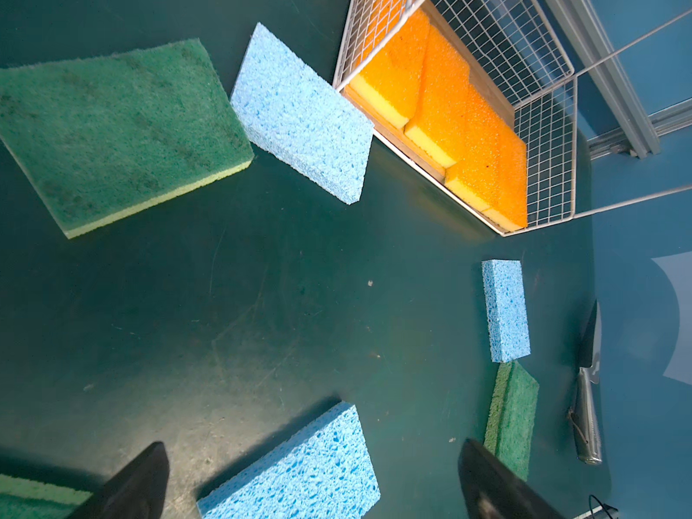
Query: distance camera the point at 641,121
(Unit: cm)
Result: 59.5 cm
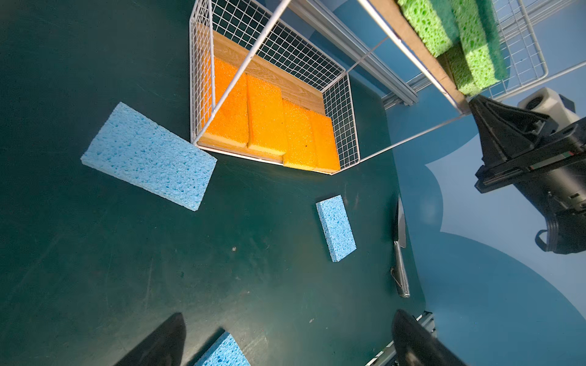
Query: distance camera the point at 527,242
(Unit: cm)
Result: 52.2 cm
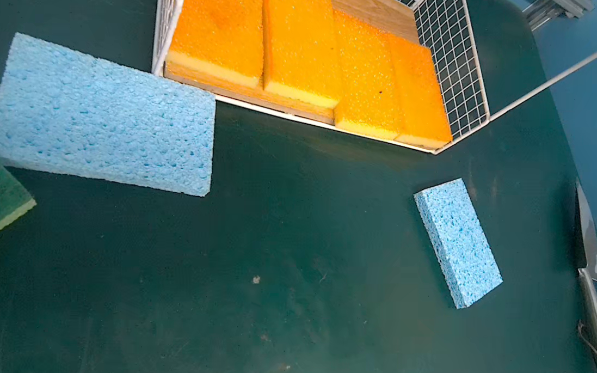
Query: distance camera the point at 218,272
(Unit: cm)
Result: 26.1 cm
